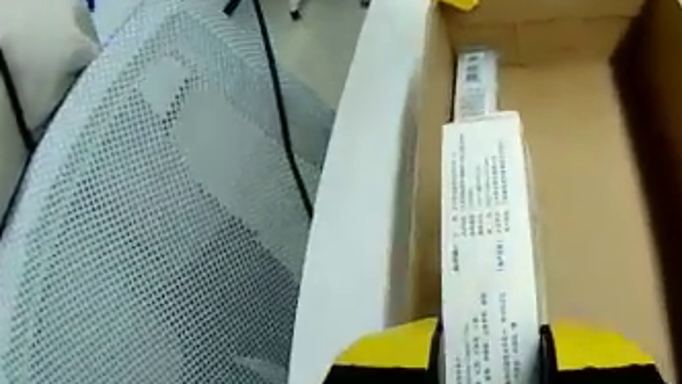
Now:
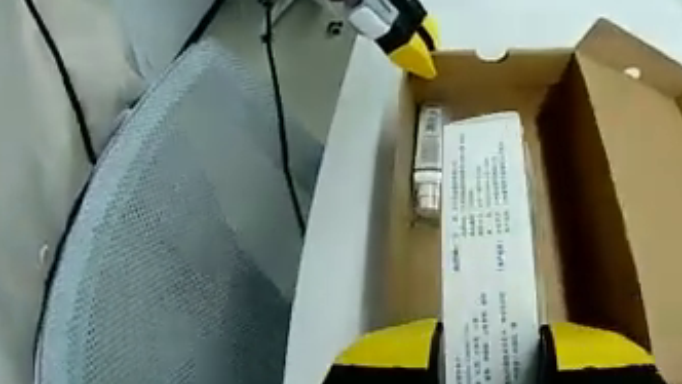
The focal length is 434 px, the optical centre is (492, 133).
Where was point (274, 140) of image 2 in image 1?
[268, 108]
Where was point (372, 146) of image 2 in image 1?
[398, 110]
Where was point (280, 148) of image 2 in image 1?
[277, 118]
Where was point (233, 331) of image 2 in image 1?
[222, 355]
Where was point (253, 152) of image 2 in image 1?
[241, 123]
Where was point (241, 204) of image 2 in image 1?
[227, 190]
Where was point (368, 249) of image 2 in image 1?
[393, 244]
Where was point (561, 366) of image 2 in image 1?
on the gripper
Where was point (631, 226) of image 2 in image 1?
out of view
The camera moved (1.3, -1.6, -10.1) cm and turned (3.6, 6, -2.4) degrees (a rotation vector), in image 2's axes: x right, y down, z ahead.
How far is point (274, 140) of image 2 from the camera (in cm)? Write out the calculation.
Same point in image 1: (268, 108)
Lens distortion: too large to triangulate
Depth by eye: about 36.9 cm
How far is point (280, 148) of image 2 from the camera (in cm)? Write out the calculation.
Same point in image 1: (277, 118)
Lens distortion: too large to triangulate
Depth by eye: about 37.8 cm
